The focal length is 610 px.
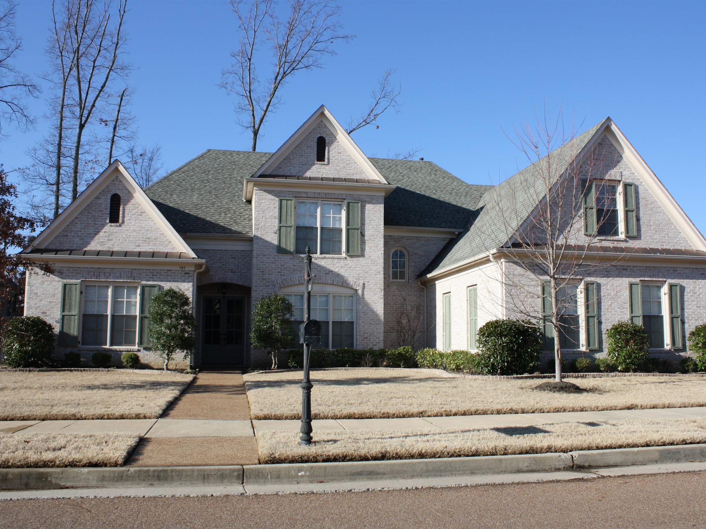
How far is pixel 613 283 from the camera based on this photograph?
17.7 metres

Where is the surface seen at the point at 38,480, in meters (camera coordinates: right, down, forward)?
(-3.10, 2.13, 6.13)

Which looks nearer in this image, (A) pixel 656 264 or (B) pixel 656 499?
(B) pixel 656 499

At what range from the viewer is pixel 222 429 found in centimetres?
858

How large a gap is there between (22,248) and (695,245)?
1842cm

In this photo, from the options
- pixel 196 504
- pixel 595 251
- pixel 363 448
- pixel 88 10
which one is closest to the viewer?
pixel 196 504

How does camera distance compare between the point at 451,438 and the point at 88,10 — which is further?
the point at 88,10

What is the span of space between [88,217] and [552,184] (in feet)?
43.5

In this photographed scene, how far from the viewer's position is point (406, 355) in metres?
19.4

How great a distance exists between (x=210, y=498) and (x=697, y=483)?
502cm

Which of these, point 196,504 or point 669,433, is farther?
point 669,433

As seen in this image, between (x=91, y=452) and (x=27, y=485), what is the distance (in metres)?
0.71

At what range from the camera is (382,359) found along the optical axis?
19279 millimetres

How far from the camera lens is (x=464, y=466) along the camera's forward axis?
6.73 m

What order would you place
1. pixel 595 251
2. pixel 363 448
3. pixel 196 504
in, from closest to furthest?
pixel 196 504 → pixel 363 448 → pixel 595 251

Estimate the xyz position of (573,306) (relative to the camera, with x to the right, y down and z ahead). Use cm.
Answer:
(627, 120, 1728)

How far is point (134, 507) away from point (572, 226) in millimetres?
13221

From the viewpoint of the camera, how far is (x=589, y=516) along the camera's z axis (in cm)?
529

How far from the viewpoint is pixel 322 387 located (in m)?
13.5

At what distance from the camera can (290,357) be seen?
18839 mm

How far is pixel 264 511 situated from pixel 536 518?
2.35 meters

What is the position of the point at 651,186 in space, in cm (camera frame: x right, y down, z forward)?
(917, -239, 1862)

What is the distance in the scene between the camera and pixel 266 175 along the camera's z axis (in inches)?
778
